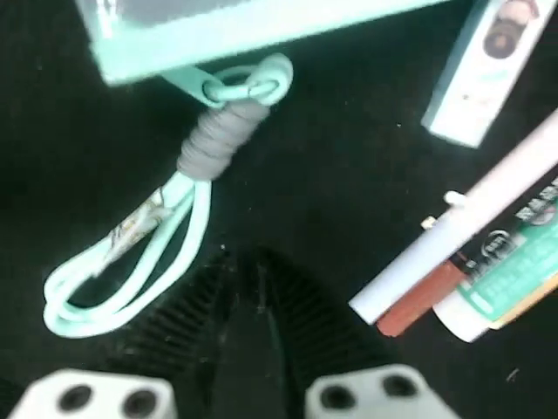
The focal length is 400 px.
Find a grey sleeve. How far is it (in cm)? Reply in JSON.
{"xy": [222, 140], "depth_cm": 12.6}
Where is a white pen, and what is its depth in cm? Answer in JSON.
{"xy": [462, 218], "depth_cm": 13.7}
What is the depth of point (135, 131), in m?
0.14
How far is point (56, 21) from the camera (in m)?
0.12
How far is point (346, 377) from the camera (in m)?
0.08
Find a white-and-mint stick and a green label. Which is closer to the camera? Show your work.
White-and-mint stick: at (484, 74), depth ≈ 11.2 cm
Green label: at (501, 284), depth ≈ 14.0 cm
Comparison: 11.2 < 14.0
Answer: white-and-mint stick
